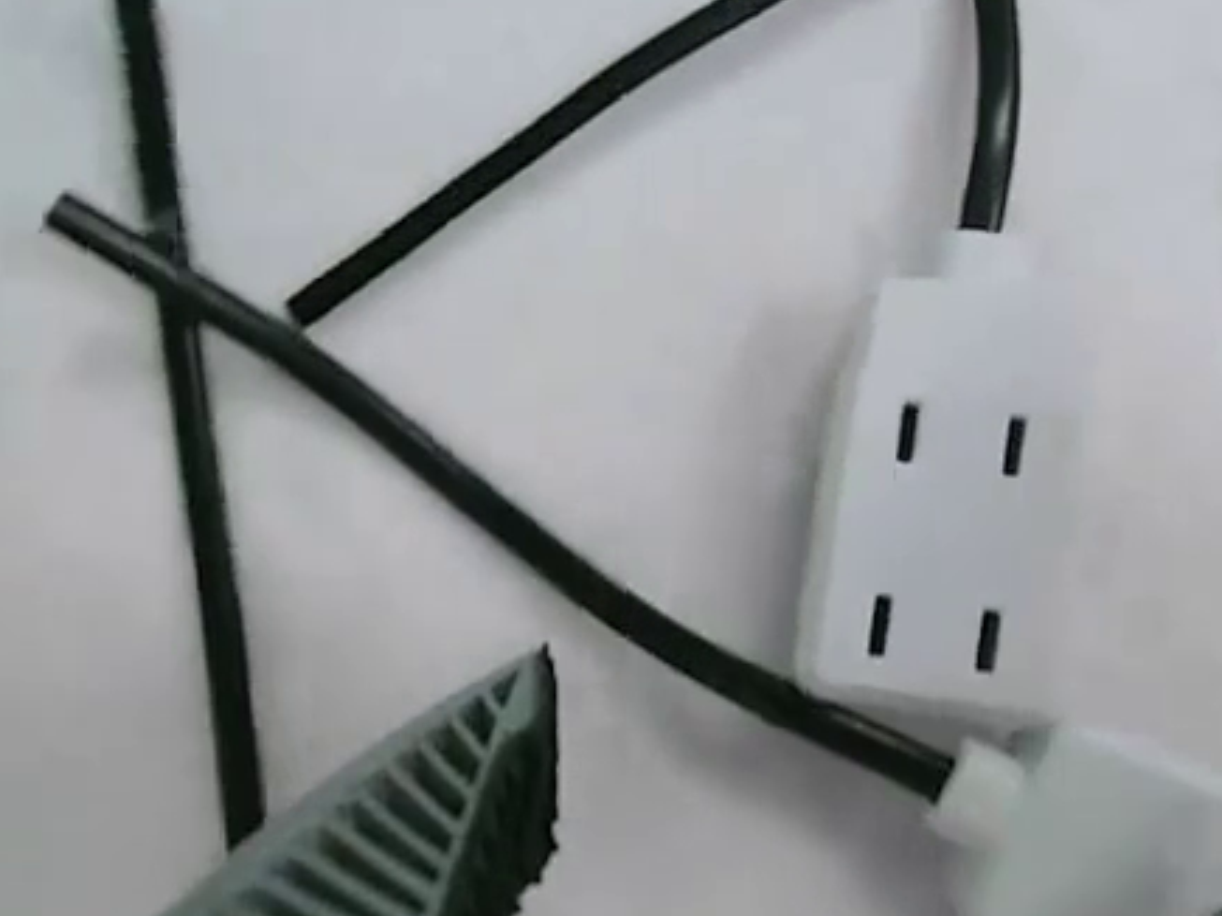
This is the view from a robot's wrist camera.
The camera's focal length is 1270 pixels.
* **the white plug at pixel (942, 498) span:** 2.1 inches
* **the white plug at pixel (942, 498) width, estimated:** 1.0 inches
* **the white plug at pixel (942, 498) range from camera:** 5.4 inches
